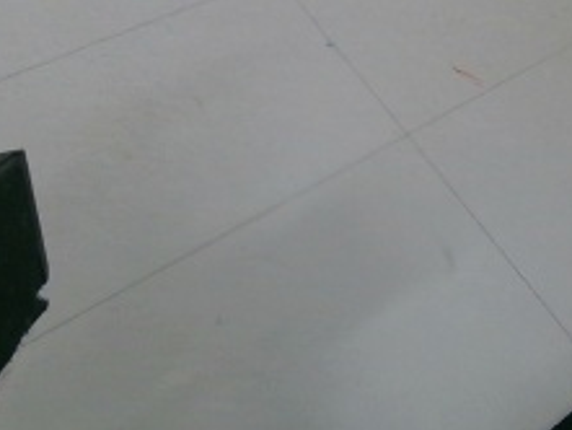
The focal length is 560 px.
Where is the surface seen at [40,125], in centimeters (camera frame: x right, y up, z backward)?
(-8.6, 3.1, -19.8)

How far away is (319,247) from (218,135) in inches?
2.17

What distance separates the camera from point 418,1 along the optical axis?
0.245 meters

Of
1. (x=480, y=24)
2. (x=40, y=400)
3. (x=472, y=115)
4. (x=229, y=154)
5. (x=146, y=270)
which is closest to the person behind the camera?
(x=40, y=400)

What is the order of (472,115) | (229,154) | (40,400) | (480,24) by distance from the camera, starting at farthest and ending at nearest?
(480,24), (472,115), (229,154), (40,400)

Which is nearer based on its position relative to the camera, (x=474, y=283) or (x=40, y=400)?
(x=40, y=400)

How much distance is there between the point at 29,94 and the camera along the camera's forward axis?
202 mm

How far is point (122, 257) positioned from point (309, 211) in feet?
0.211

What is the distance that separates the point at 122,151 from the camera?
19.7 centimetres

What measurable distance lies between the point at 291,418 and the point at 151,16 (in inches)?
6.32

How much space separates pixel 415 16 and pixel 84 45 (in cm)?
13.6

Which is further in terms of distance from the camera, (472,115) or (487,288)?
(472,115)

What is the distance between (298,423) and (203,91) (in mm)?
122

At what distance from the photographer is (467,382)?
0.177 meters

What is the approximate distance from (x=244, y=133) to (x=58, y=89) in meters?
0.069

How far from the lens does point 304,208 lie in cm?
19.6

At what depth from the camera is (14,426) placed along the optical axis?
156mm

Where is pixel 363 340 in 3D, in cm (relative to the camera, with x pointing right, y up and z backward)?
(2.5, -4.0, -17.9)

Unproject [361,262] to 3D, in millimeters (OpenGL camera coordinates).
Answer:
(25, -16, -190)

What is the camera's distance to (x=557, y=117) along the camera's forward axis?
0.746 ft

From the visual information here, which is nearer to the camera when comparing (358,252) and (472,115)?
(358,252)

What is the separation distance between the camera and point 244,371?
0.170 m

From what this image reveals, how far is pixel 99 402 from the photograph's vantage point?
16.1 centimetres
